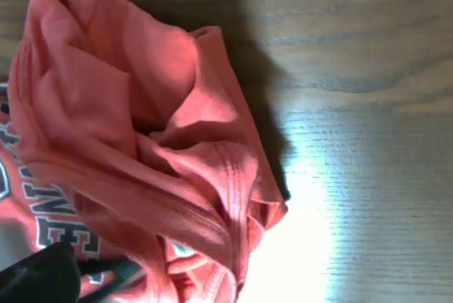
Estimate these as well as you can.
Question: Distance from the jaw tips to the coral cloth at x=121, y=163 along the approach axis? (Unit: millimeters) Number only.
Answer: 132

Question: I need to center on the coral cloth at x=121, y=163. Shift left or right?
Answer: left

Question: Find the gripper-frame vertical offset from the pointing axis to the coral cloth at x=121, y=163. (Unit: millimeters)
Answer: down: 48

